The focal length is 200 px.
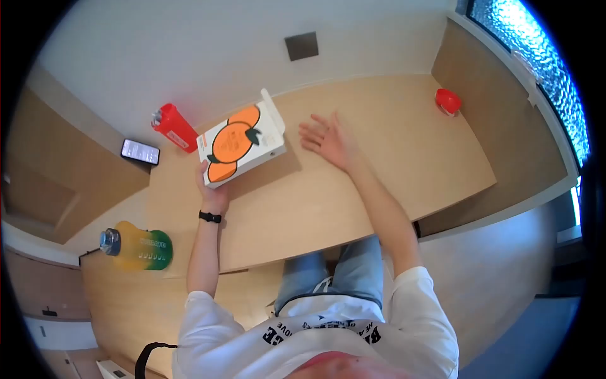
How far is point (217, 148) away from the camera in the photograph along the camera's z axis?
0.409m

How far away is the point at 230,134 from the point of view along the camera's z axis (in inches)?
16.24

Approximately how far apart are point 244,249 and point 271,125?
0.295 m

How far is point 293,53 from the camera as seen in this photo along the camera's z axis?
41.9cm

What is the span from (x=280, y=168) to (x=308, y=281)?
0.367 meters

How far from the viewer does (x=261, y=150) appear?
388 mm

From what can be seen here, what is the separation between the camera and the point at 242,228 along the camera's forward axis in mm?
474

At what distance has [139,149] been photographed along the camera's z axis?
514mm

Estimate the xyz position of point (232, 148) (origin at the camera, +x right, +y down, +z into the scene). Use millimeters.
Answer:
(-145, -119, 404)

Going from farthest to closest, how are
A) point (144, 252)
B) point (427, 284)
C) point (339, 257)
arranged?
point (339, 257) → point (144, 252) → point (427, 284)

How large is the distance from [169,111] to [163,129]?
0.052m

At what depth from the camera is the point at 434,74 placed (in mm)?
502

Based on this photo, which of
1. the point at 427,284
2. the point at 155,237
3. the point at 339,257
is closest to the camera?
the point at 427,284

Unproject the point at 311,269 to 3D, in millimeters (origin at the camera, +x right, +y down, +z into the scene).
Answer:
(47, 228, 630)

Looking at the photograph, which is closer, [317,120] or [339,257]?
[317,120]

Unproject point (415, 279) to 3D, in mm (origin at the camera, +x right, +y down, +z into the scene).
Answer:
(201, 134, 269)

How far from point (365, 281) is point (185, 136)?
0.709m

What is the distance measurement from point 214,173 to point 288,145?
8.47 inches

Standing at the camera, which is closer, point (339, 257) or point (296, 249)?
point (296, 249)

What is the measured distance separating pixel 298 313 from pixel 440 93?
2.803ft

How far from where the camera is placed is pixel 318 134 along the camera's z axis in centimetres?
47.7

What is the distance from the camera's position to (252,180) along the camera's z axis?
0.497 metres
